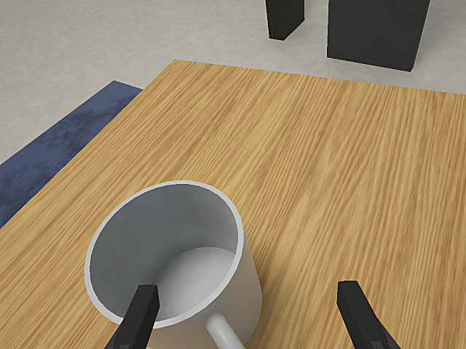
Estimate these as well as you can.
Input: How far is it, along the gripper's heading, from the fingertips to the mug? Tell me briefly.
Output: Estimated 11.7 cm.
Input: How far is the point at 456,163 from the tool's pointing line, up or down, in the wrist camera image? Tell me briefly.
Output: Go 0.5 cm up.
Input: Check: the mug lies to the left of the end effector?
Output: yes
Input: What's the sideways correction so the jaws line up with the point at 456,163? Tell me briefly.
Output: About 18.2 cm right, I think.
